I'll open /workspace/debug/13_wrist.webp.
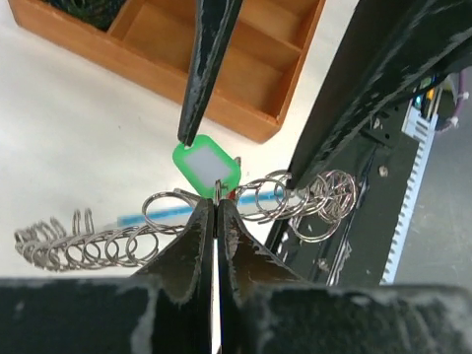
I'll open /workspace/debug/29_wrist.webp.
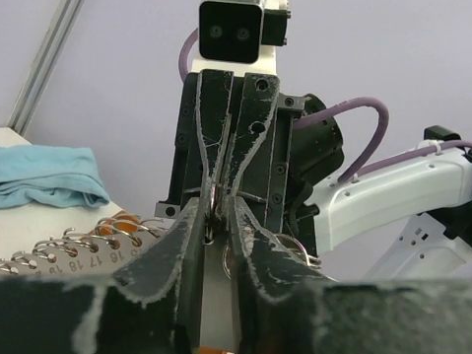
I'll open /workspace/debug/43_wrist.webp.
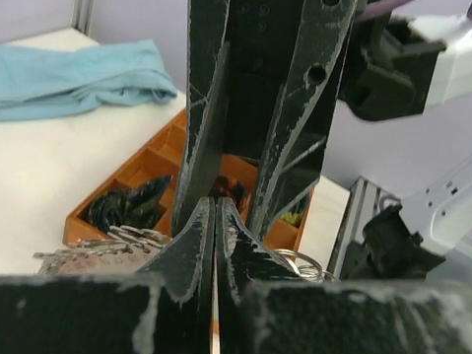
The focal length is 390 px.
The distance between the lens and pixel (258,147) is 21.1 centimetres.
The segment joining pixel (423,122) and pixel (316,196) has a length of 24.0 centimetres.
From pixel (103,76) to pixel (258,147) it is 52.7 centimetres.
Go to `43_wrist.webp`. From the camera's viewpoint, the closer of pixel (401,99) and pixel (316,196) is pixel (401,99).
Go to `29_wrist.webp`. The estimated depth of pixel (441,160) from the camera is 39.2 centimetres.
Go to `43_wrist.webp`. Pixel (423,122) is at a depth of 71.5 centimetres.
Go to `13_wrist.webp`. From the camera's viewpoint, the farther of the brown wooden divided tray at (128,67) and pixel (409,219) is pixel (409,219).
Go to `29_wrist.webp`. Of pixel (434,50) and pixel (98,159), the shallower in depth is pixel (434,50).
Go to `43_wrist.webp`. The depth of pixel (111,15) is 84.8 centimetres.
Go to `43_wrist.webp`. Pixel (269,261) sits 8.8 centimetres from the camera.
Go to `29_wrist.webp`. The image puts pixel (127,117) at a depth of 83.9 centimetres.
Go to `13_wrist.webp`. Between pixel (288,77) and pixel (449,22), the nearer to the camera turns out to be pixel (449,22).
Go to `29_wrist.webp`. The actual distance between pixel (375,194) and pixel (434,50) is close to 46.7 centimetres.
